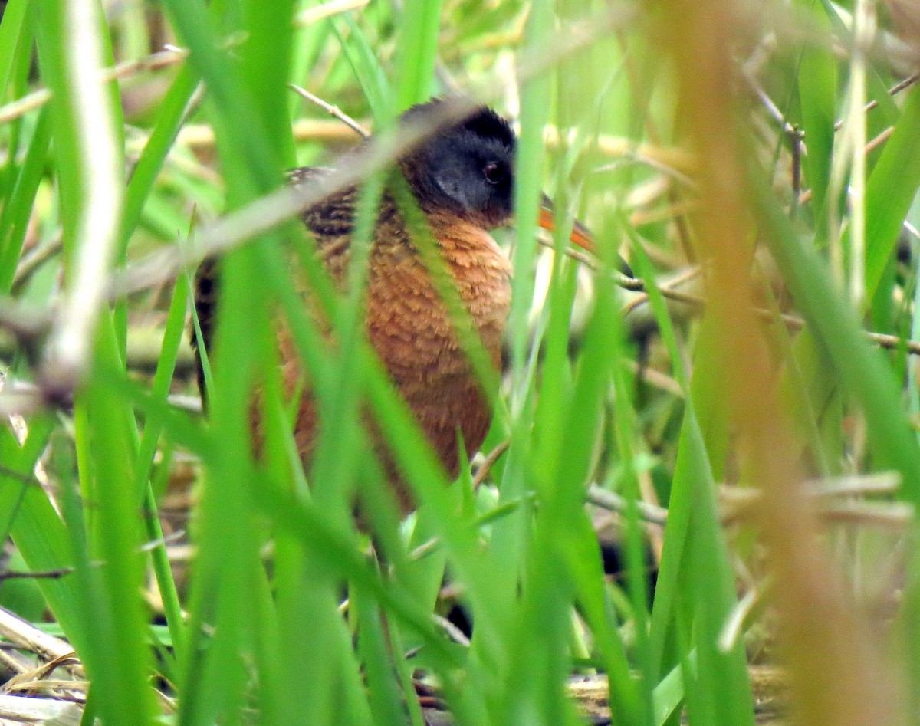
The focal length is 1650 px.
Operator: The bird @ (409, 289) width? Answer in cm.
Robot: 8.8 centimeters
